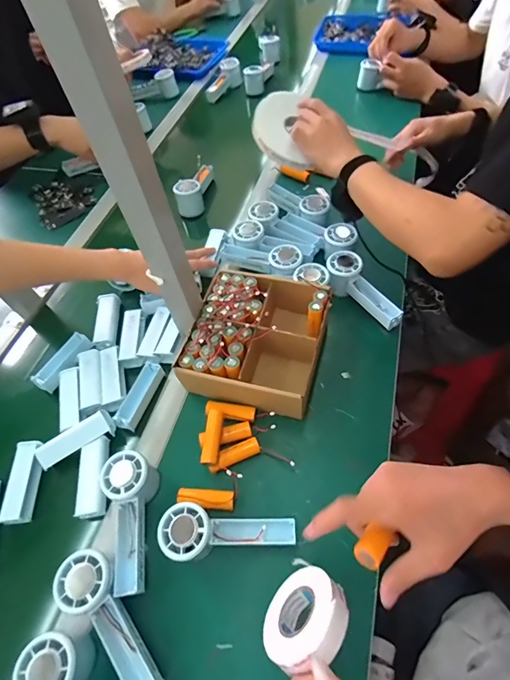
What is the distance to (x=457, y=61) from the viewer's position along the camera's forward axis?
3.762 ft

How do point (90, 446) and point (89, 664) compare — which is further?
point (90, 446)

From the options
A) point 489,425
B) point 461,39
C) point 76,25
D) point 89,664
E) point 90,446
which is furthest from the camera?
point 461,39

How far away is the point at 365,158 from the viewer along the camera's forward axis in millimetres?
553

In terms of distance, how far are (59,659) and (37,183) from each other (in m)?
0.983

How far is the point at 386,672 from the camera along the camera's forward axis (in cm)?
41.7

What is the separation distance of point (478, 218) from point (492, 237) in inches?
1.07

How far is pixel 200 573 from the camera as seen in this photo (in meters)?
0.447

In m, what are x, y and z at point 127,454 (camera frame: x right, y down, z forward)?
(-0.159, 0.142, 0.460)

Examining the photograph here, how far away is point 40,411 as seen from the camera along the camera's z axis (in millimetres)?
833

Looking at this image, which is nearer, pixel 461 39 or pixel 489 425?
pixel 489 425

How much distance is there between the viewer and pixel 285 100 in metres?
0.629

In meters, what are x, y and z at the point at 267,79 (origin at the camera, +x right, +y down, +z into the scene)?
(0.037, -0.802, 1.141)

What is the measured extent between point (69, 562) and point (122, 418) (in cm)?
17.6

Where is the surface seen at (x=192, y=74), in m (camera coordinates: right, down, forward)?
(-0.198, -0.833, 1.161)

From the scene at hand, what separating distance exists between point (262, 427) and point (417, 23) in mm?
1242

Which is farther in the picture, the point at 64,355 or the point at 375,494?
the point at 64,355

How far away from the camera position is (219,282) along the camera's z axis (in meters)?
0.584

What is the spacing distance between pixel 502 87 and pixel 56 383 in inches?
46.52

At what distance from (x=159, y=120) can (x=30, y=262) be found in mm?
759

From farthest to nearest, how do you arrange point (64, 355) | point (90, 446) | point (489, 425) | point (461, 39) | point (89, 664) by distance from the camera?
point (461, 39), point (489, 425), point (64, 355), point (90, 446), point (89, 664)

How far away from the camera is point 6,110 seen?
0.761m

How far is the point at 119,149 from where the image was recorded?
33.7cm
